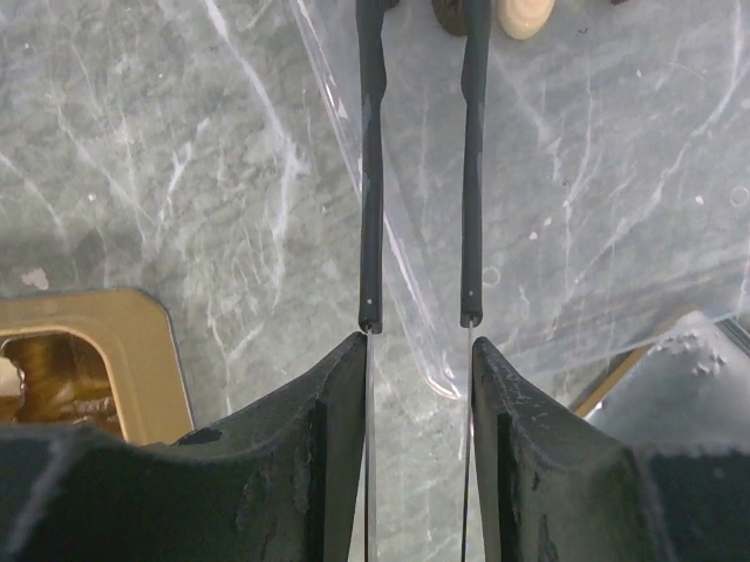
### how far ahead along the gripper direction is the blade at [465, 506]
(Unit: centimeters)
Approx. 0.8 cm

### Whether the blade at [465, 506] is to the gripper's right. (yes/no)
Yes

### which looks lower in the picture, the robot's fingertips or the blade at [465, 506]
The blade at [465, 506]

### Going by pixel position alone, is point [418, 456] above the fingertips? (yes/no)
No

